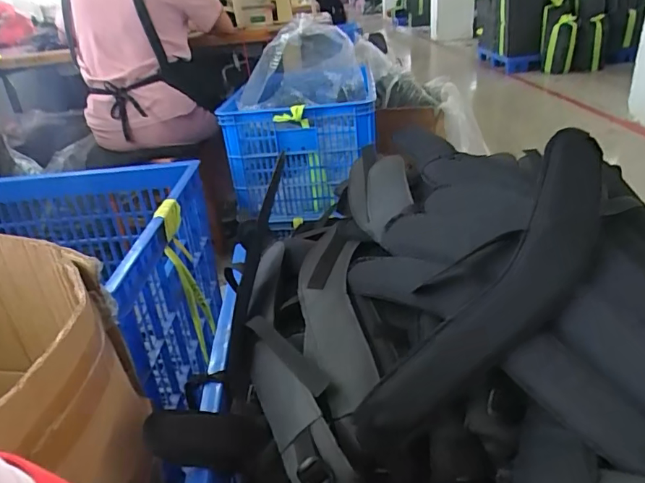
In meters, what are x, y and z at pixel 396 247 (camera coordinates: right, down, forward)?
(0.108, 0.009, 0.697)

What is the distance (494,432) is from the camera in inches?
21.04

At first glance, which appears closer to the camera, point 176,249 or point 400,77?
point 176,249

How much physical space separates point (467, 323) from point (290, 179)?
83.1cm

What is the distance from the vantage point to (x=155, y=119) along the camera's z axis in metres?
1.420

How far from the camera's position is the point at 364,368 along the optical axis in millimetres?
599

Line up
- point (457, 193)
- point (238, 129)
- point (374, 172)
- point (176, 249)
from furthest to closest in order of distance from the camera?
point (238, 129), point (176, 249), point (374, 172), point (457, 193)

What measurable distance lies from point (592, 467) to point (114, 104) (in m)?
1.378

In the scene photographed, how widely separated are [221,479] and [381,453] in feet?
0.578

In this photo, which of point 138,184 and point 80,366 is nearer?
point 80,366

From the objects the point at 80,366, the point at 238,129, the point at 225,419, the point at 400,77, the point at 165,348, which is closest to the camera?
the point at 80,366

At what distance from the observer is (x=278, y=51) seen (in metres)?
1.426

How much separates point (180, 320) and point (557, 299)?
30.40 inches

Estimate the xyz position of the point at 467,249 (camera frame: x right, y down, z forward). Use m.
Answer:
(0.185, 0.011, 0.611)

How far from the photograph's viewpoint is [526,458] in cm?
45.0

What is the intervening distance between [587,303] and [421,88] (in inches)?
61.83

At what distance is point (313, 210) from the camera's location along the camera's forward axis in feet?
4.315

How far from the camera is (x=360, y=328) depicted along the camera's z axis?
0.619m

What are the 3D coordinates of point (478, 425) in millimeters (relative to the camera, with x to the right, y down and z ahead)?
(174, 206, 536)

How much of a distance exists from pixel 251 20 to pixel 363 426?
1731mm

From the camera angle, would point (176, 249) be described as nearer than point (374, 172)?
No

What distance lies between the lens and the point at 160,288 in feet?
3.096

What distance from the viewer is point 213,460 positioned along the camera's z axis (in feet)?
1.730
